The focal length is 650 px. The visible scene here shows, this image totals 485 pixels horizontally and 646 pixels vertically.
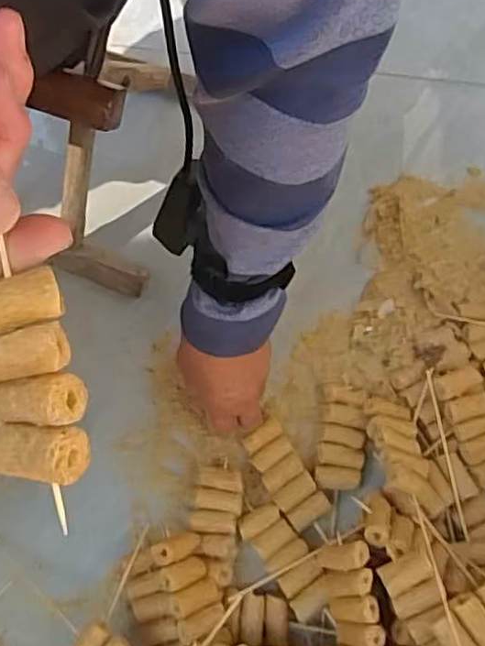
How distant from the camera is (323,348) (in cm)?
63.3

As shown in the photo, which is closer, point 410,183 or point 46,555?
point 46,555

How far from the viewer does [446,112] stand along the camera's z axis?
0.72 meters

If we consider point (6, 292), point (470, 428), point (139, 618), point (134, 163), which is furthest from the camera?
point (134, 163)

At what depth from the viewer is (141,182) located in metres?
0.68

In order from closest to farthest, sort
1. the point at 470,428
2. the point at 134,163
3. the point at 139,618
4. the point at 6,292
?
1. the point at 6,292
2. the point at 139,618
3. the point at 470,428
4. the point at 134,163

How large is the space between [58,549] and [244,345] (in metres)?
0.25

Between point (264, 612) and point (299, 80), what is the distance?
42.9 cm

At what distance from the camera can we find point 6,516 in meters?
0.58

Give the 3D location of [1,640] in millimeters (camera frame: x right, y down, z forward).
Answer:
(-198, 256, 541)

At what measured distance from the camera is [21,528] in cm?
58.3

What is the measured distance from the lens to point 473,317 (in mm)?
640

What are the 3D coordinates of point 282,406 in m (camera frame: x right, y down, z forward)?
(0.035, 0.075, 0.621)

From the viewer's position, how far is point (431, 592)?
1.645 ft

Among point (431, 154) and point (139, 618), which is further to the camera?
point (431, 154)

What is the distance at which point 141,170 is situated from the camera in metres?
0.68

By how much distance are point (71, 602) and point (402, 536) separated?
0.28m

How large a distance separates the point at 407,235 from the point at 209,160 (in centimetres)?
33.8

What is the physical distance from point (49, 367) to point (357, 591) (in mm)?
371

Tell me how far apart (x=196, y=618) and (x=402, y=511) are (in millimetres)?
184

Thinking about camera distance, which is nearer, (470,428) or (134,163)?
(470,428)

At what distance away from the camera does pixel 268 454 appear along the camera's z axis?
0.59 meters

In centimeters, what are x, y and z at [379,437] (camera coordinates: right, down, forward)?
(11.3, 9.4, 58.0)
